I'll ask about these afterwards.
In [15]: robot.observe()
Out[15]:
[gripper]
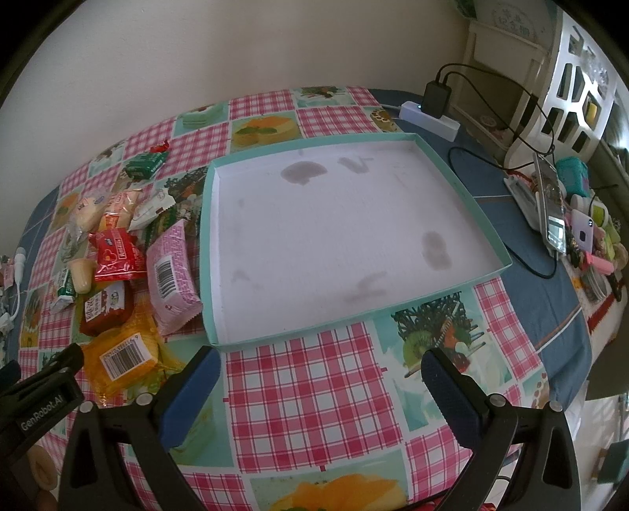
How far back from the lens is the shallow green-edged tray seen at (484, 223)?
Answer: about 22.5 cm
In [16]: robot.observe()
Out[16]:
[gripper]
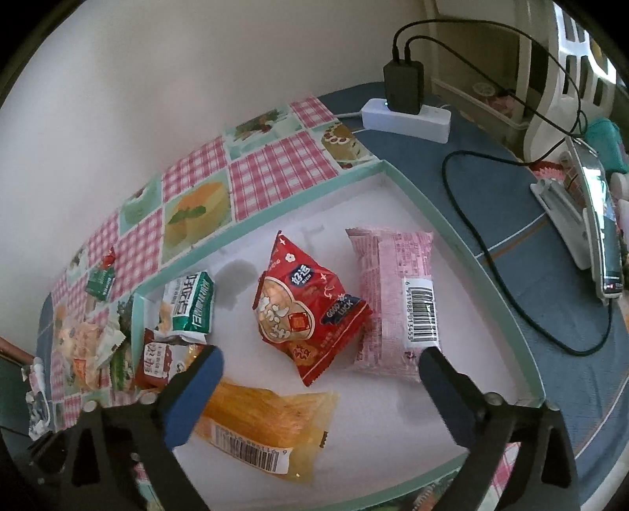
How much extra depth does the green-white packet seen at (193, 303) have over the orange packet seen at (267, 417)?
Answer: about 6.4 cm
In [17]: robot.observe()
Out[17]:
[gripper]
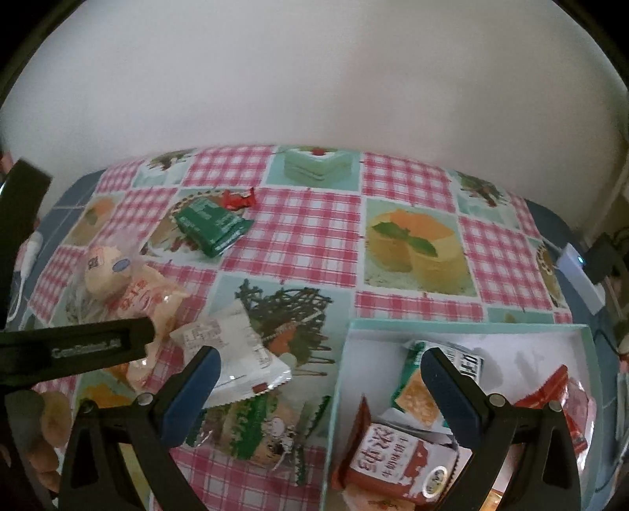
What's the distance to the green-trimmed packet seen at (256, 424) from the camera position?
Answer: about 12.2 cm
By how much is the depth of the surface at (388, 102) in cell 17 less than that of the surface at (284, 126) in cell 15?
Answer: 7.8 cm
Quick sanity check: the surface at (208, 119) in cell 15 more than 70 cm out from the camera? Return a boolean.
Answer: false
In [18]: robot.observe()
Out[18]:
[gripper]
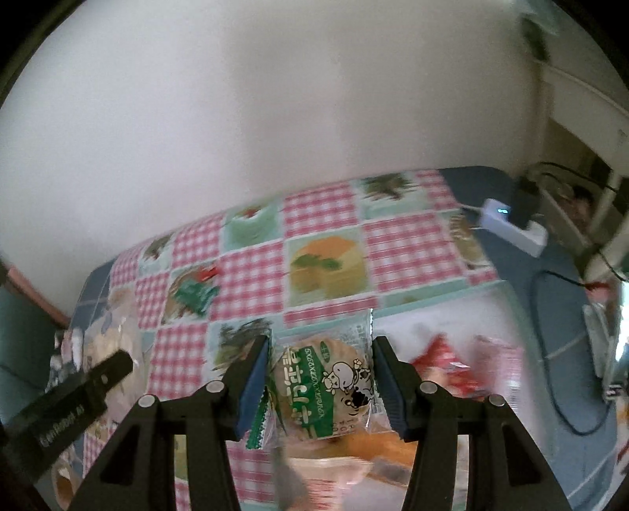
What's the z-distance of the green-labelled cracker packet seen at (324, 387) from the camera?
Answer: about 9.1 cm
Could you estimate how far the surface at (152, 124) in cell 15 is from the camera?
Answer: about 38.3 cm
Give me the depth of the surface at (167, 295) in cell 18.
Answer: about 39.7 cm
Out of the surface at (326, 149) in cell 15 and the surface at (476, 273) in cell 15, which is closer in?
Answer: the surface at (476, 273) in cell 15
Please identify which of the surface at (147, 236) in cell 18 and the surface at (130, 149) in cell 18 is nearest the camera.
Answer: the surface at (130, 149) in cell 18
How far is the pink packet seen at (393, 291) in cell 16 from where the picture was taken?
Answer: about 13.5 cm
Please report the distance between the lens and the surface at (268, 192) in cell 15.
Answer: about 26.9 cm
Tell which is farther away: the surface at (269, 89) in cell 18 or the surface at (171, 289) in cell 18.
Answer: the surface at (171, 289) in cell 18
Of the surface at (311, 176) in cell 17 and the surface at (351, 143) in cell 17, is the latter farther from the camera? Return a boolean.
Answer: true
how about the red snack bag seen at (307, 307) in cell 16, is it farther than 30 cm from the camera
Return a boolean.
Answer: false
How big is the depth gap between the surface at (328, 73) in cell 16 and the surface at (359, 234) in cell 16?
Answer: about 15.2 cm
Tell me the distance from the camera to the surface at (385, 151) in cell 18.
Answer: about 38.9 cm
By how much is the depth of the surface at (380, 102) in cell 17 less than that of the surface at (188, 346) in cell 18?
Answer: 5.1 cm
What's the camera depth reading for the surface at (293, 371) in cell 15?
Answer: about 18.2 cm
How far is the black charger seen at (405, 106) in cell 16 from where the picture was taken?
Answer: about 22.5 cm
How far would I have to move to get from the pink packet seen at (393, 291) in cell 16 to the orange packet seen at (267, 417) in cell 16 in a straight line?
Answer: about 10.2 cm
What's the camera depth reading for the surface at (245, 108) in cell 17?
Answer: about 30.0 cm
